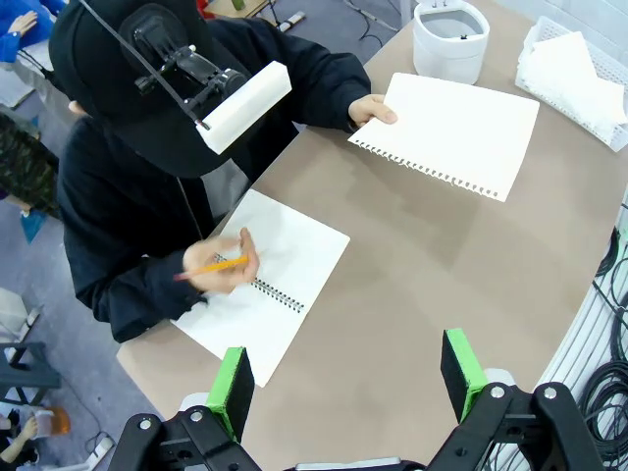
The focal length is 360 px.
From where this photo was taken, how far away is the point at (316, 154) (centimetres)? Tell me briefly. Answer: The point at (316, 154) is at a depth of 62.9 centimetres.
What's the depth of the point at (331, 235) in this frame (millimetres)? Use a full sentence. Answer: In this image, the depth of the point at (331, 235) is roughly 579 millimetres.
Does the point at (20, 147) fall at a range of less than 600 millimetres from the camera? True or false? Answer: False.
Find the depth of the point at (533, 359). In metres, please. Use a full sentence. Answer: In camera coordinates, the point at (533, 359) has a depth of 0.460 metres.
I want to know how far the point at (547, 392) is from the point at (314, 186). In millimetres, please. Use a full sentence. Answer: The actual distance between the point at (547, 392) and the point at (314, 186) is close to 552 millimetres.
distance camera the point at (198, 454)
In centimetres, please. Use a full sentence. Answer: The camera is separated from the point at (198, 454) by 8.2 centimetres.
